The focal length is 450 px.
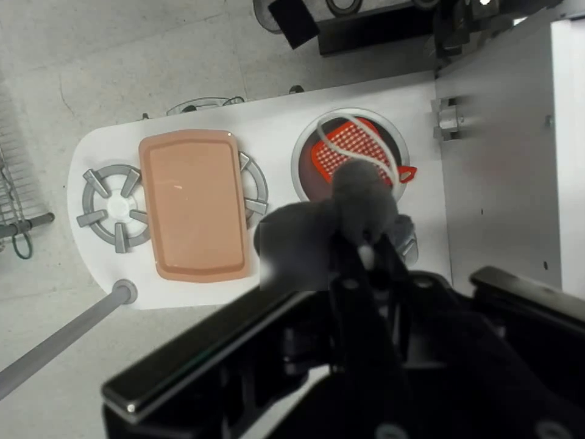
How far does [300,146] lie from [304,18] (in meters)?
0.284

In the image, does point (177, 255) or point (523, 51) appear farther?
point (177, 255)

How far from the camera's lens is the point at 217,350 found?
0.321ft

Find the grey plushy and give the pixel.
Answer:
(363,197)

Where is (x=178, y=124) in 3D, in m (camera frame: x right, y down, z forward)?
(-0.167, -0.140, 0.655)

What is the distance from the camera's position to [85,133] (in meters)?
1.205

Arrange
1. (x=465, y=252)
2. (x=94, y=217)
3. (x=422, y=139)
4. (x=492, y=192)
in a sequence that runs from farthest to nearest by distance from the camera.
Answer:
(x=94, y=217) > (x=422, y=139) > (x=465, y=252) > (x=492, y=192)

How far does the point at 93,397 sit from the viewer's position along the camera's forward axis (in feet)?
4.592

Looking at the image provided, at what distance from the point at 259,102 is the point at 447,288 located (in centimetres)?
54.3

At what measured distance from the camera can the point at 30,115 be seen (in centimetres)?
122.8

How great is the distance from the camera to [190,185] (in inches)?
25.57

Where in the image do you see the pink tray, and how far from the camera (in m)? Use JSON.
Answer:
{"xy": [195, 207], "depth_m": 0.657}

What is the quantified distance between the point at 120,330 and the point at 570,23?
1.353 meters

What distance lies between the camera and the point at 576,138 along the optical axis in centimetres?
22.7

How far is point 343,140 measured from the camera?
0.636m

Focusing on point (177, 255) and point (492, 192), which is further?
point (177, 255)

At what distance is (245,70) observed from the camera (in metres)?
1.079

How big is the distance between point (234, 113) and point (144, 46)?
626mm

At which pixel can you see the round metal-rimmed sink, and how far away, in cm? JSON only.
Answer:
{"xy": [298, 161], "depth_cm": 64.0}

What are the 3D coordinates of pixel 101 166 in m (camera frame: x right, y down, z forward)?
(-0.299, -0.084, 0.696)
